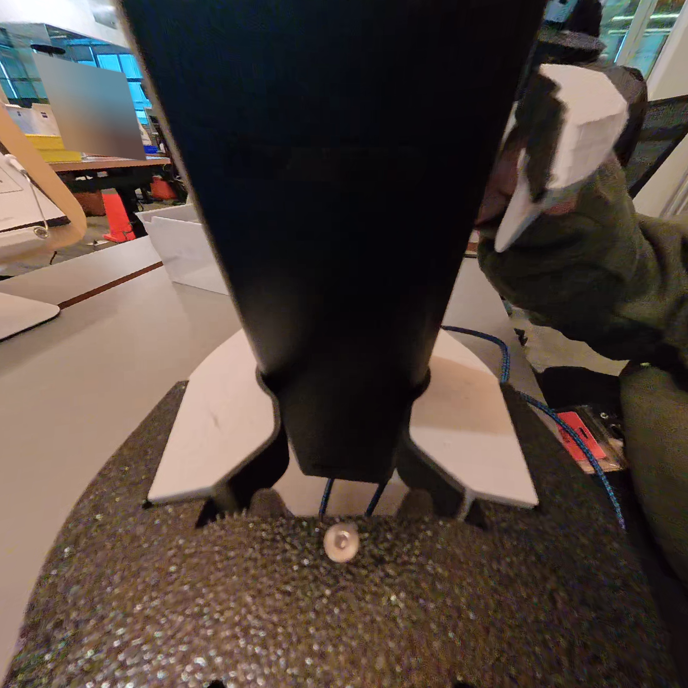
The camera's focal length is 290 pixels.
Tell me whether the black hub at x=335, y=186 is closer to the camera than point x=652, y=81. yes
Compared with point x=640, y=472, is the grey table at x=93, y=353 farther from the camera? yes
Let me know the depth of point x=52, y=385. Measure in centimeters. 26.8 centimeters
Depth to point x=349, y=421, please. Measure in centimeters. 9.4 centimeters
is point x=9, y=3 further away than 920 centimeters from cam no
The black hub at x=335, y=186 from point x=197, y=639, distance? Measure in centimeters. 6.9 centimeters
